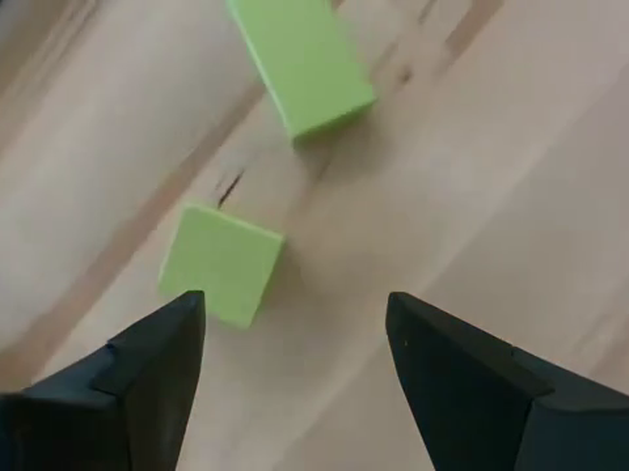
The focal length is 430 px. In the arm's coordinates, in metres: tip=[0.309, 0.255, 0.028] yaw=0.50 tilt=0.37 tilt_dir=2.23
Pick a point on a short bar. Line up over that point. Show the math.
Short bar: pixel (300, 59)
Where the gripper would land: (301, 295)
Error right in the picture: about 0.000 m
Error up in the picture: about 0.077 m
Picture right, in the arm's axes = (cos(yaw), sin(yaw)) = (cos(0.50), sin(0.50)) = (0.878, 0.479)
Picture up, in the arm's axes = (-sin(yaw), cos(yaw)) = (-0.479, 0.878)
Move = error right * picture right + error up * picture up = 0.000 * (0.878, 0.479) + 0.077 * (-0.479, 0.878) = (-0.037, 0.068) m
Goal = tip + move = (0.309, 0.255) + (-0.037, 0.068) = (0.272, 0.323) m
Distance to move = sqrt((-0.037)^2 + 0.068^2) = 0.077 m
Lined up before moving (within 0.02 m)? 0.077 >= 0.02, so no
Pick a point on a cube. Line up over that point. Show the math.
Cube: pixel (220, 266)
Where the gripper would land: (301, 295)
Error right in the picture: about -0.024 m
Error up in the picture: about 0.012 m
Picture right, in the arm's axes = (cos(yaw), sin(yaw)) = (cos(0.50), sin(0.50)) = (0.878, 0.479)
Picture up, in the arm's axes = (-sin(yaw), cos(yaw)) = (-0.479, 0.878)
Move = error right * picture right + error up * picture up = -0.024 * (0.878, 0.479) + 0.012 * (-0.479, 0.878) = (-0.027, -0.001) m
Goal = tip + move = (0.309, 0.255) + (-0.027, -0.001) = (0.282, 0.254) m
Distance to move = sqrt((-0.027)^2 + (-0.001)^2) = 0.027 m
Lined up before moving (within 0.02 m)? 0.027 >= 0.02, so no
